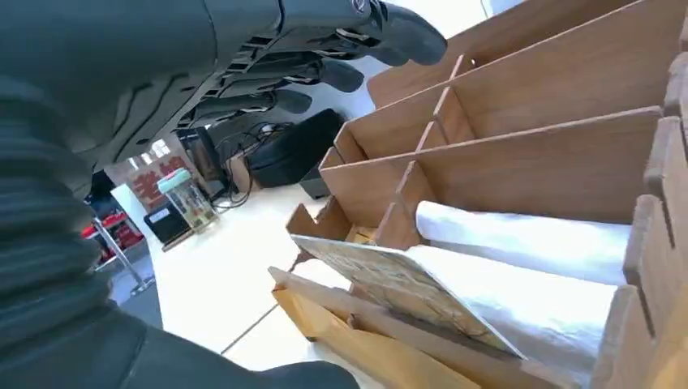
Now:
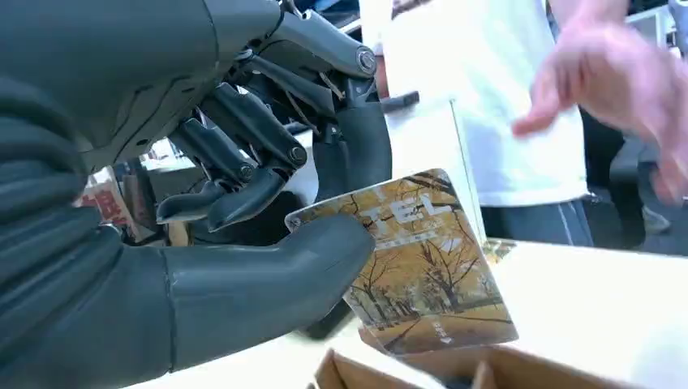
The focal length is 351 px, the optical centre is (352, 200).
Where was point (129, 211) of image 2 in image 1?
[199, 172]
